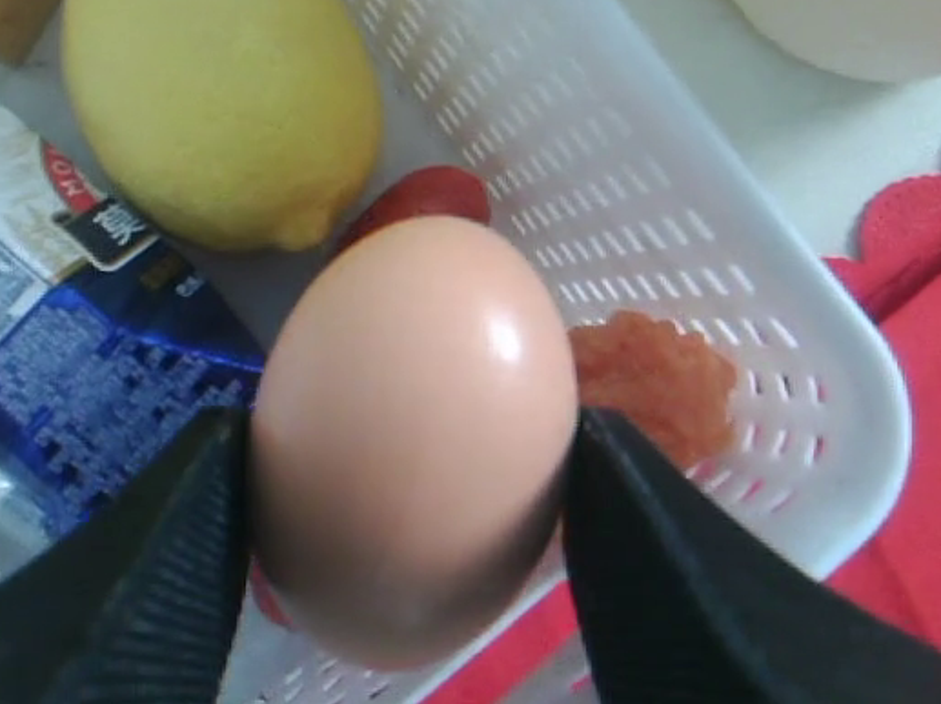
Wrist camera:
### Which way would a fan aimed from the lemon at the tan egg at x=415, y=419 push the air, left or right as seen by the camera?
right

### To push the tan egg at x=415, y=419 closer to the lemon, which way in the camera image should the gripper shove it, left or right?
left

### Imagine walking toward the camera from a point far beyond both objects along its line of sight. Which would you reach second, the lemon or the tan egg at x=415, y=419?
the tan egg

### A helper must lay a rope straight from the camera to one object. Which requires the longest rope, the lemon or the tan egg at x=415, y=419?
the lemon

